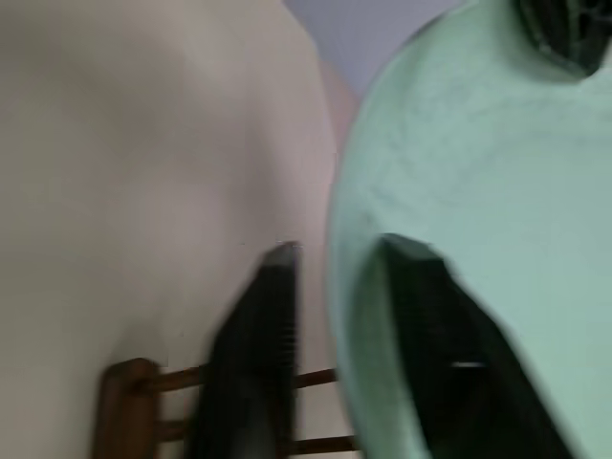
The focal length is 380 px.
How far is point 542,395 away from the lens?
61 mm

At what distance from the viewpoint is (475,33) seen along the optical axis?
0.112 meters

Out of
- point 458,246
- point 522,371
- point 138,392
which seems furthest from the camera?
point 138,392

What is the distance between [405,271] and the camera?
7.8 centimetres

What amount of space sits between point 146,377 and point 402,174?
0.490ft

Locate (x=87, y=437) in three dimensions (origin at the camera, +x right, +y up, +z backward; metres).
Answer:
(-0.095, -0.092, -0.165)

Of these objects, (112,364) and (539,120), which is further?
(112,364)

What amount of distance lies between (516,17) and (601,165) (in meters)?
0.064

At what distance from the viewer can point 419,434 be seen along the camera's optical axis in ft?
0.225

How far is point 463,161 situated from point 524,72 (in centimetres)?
3.7

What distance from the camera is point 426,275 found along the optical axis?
0.245 feet

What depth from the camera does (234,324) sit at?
69mm

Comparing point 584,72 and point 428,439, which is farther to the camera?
point 584,72

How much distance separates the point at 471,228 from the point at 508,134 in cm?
3.8

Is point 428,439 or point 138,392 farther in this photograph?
point 138,392

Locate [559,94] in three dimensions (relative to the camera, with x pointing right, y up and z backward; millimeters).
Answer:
(92, 48, -132)

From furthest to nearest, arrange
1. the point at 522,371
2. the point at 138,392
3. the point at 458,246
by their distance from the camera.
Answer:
the point at 138,392 → the point at 458,246 → the point at 522,371

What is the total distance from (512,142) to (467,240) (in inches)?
1.63

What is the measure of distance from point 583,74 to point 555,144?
26 millimetres

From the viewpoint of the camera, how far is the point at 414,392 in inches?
2.74

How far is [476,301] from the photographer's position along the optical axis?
0.071 meters

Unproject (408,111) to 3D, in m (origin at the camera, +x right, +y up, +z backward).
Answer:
(0.031, 0.034, -0.108)

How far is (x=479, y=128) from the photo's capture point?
12.4cm
